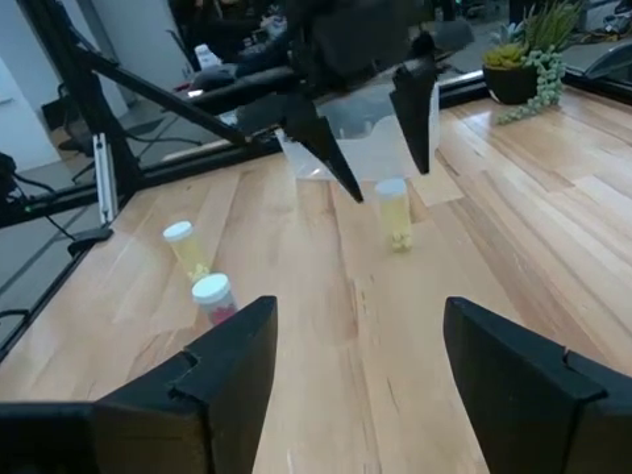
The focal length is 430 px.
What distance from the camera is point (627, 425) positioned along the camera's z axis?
0.165ft

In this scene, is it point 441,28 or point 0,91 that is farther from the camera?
point 0,91

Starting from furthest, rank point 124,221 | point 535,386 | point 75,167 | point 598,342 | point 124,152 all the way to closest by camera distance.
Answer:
1. point 75,167
2. point 124,152
3. point 124,221
4. point 598,342
5. point 535,386

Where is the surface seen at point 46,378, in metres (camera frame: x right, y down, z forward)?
(-0.226, 0.119, 0.361)

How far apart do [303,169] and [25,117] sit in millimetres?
5715

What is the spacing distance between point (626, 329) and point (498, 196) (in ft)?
0.635

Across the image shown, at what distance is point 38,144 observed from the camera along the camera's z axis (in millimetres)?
5155

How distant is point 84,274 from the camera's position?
1.691 ft

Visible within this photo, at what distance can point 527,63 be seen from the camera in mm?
576

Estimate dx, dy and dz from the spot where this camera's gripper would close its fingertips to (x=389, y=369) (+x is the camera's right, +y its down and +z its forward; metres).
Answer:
(0.034, 0.066, 0.164)

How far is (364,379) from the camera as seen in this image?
0.271 metres

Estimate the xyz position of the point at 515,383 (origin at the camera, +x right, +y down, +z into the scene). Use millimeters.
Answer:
(35, 26, 73)

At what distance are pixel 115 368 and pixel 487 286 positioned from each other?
30.1 centimetres

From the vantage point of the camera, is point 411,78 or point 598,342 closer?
point 598,342

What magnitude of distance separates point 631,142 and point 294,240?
0.371 metres

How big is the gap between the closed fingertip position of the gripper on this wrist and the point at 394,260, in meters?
0.270

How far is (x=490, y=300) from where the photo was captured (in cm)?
29.9

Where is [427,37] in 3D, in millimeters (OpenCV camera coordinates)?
(79, -142, 301)

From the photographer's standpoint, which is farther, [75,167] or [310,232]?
[75,167]

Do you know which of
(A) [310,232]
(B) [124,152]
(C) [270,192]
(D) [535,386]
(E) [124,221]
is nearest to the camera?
(D) [535,386]

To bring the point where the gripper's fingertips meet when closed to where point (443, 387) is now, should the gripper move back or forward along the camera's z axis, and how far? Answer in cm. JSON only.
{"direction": "forward", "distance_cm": 14.1}

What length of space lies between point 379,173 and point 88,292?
1.173 feet

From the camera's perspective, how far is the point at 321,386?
27.6 cm

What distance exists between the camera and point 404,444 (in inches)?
8.93

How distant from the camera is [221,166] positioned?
2.387 ft

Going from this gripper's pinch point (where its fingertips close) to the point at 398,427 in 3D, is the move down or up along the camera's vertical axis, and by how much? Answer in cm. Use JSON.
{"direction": "down", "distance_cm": 8.7}

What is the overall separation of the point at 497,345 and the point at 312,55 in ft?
0.847
